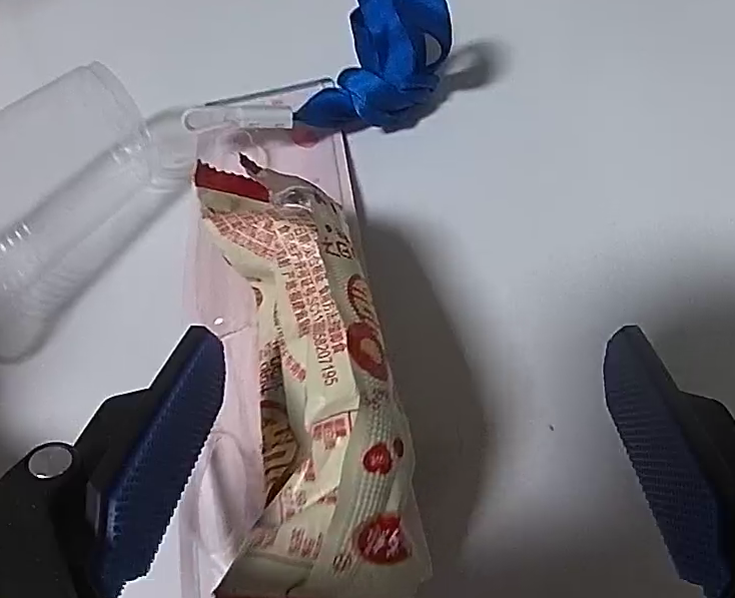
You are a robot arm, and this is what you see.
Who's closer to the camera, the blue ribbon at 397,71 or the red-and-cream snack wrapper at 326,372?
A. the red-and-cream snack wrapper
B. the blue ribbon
A. the red-and-cream snack wrapper
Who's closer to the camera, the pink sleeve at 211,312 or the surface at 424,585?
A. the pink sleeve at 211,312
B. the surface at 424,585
B. the surface at 424,585
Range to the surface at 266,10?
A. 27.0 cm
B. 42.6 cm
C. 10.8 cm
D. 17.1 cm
A. 27.0 cm
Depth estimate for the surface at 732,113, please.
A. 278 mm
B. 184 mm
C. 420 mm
B. 184 mm
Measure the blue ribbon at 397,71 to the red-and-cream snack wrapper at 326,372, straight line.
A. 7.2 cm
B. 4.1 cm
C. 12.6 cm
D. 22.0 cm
C. 12.6 cm
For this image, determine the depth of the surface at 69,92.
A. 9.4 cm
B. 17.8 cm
B. 17.8 cm
